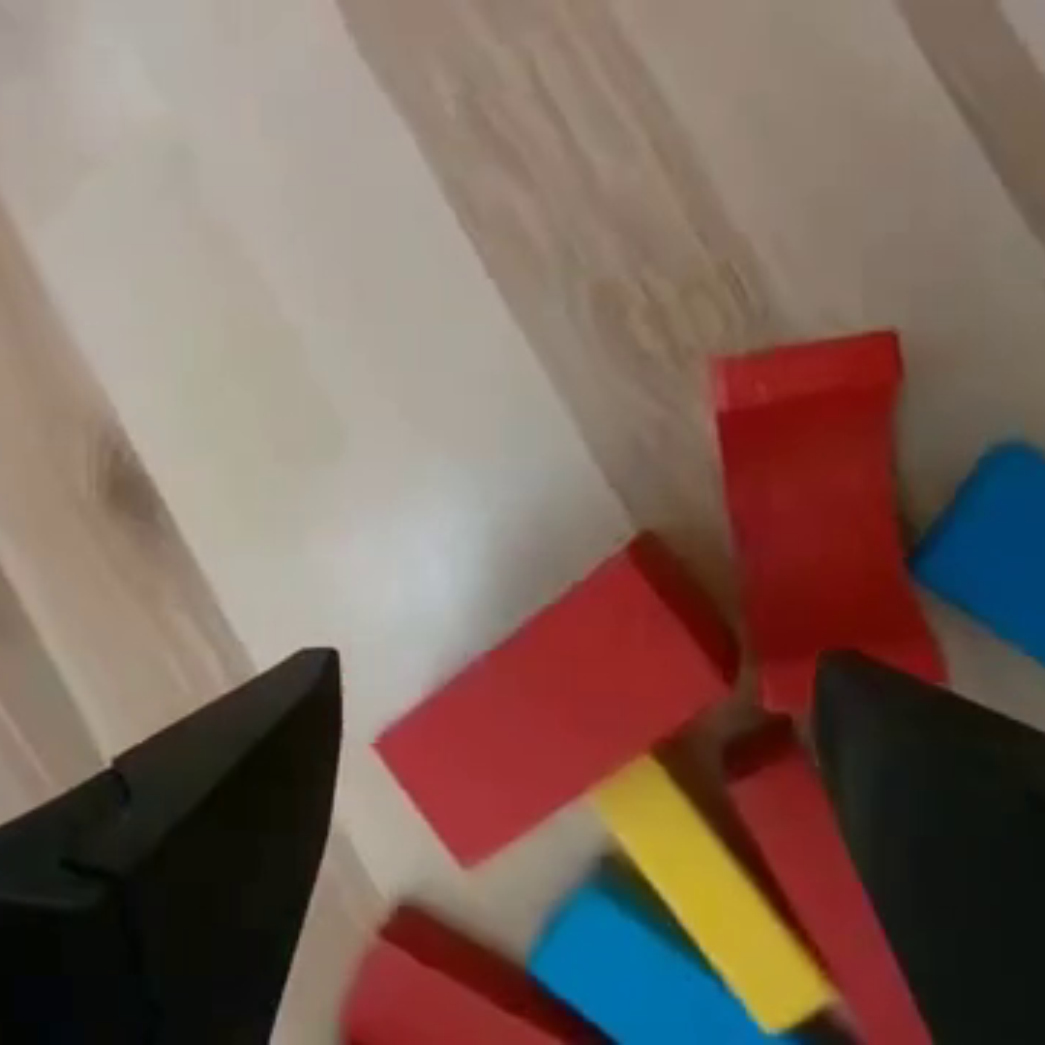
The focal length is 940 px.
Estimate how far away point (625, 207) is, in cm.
18.8
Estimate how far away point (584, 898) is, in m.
0.187
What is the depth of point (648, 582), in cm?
16.3
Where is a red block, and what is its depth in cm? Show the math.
Position in the image: (616, 663)
Edge pixels: (511, 635), (612, 770)
Size in pixels = sqrt((612 - 511)^2 + (770 - 635)^2) = 169 px
Real size ≈ 3.0 cm
Distance = focal length * real size / size in pixels = 940 * 3.0 / 169 = 16.7 cm
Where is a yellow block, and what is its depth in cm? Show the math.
Position in the image: (732, 924)
Edge pixels: (680, 921), (744, 871)
Size in pixels = sqrt((744 - 680)^2 + (921 - 871)^2) = 81 px
Real size ≈ 1.5 cm
Distance = focal length * real size / size in pixels = 940 * 1.5 / 81 = 17.4 cm
